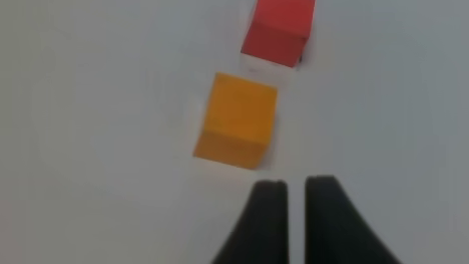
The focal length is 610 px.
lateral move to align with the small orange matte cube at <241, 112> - Left 1.3 cm.
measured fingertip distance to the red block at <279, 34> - 28.8 cm.
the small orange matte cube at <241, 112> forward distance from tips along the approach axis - 21.6 cm.
